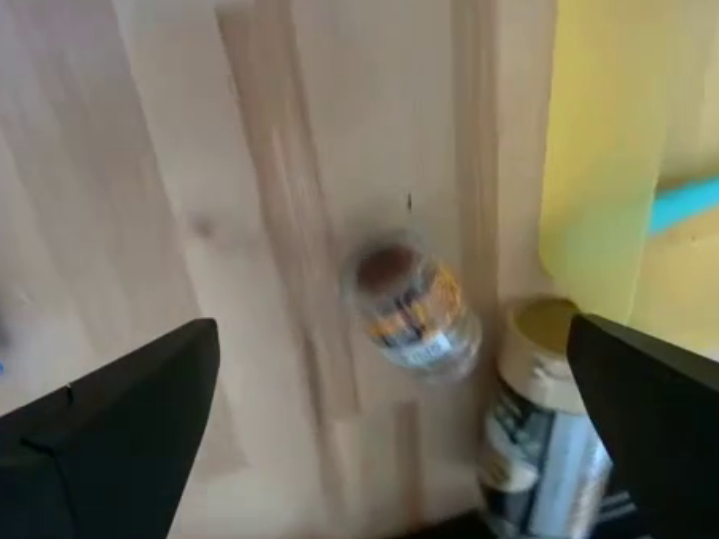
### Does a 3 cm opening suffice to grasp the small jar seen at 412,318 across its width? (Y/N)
N

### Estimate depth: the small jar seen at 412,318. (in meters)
0.192 m

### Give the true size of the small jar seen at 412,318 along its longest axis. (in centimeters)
6.6 cm

